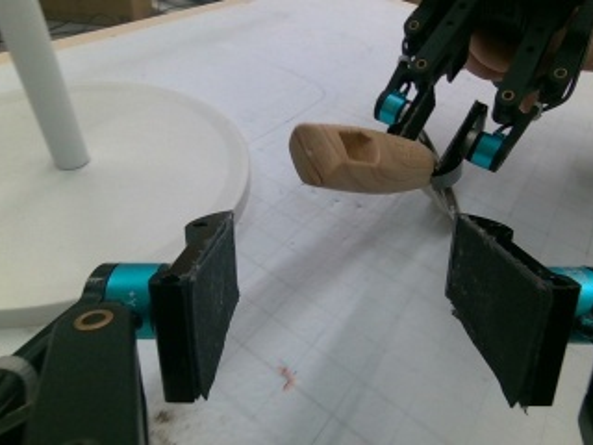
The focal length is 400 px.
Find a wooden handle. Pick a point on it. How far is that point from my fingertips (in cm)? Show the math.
Where the fingertips would meet: at (341, 244), depth: about 11.2 cm
Wooden handle: at (386, 162), depth: about 14.7 cm
Forward = object depth - fingertip depth = 14.7 - 11.2 = 3.5 cm
Right of the fingertips: about 2.0 cm
Down from the fingertips: about -2.8 cm
Distance = sqrt(forward^2 + right^2 + down^2) = sqrt(3.5^2 + 2.0^2 + (-2.8)^2) = 4.9 cm
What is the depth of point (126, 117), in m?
0.276
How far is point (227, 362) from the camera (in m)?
0.168
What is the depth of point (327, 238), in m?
0.227
